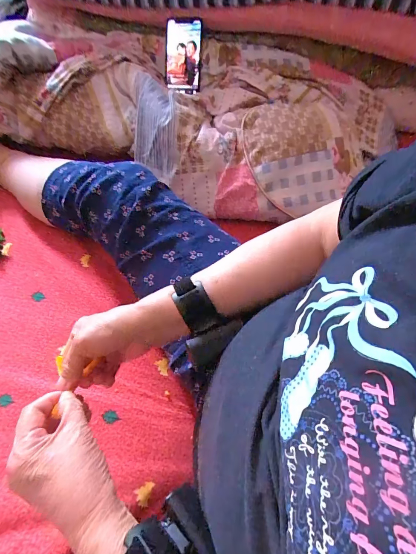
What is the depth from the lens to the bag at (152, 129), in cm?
55.8
